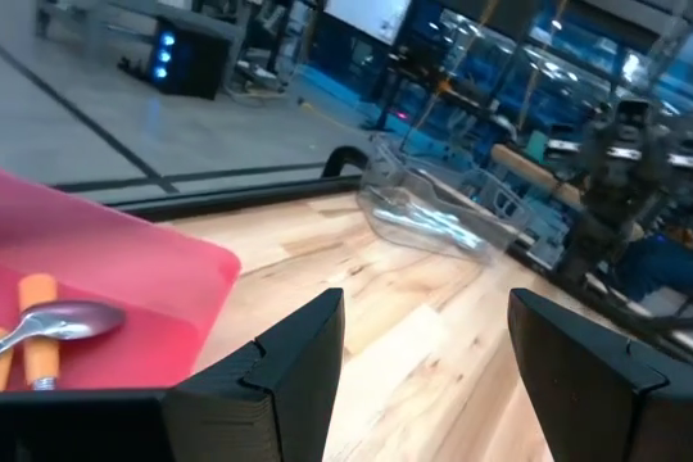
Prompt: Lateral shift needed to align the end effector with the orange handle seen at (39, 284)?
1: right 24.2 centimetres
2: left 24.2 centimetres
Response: 2: left 24.2 centimetres

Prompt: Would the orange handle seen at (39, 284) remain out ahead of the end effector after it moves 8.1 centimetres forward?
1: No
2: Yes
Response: 2: Yes

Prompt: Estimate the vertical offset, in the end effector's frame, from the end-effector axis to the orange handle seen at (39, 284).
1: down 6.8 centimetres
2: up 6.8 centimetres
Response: 1: down 6.8 centimetres

